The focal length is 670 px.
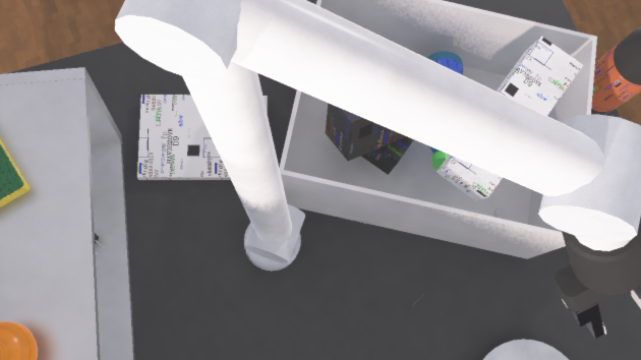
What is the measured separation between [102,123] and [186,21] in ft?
2.112

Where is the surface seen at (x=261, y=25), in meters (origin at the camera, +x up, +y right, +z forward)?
(0.080, -0.031, 0.348)

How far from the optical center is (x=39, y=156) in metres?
0.743

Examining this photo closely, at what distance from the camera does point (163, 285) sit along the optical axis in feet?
3.186

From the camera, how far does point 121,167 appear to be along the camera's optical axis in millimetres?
993

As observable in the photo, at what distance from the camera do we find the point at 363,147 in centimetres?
94.1

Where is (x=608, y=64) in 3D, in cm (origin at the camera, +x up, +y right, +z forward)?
(16.9, 42.2, 98.7)

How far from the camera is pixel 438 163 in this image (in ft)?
3.117

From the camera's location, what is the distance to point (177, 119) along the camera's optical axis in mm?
1018

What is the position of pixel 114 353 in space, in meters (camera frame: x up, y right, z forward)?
(-0.238, -0.283, 0.928)

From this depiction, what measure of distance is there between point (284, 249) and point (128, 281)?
0.802ft

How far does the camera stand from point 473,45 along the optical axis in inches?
40.86

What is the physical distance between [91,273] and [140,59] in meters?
0.445

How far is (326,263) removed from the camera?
1006 millimetres

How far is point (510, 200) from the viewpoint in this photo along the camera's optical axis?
3.477 feet

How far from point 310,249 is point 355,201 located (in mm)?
133
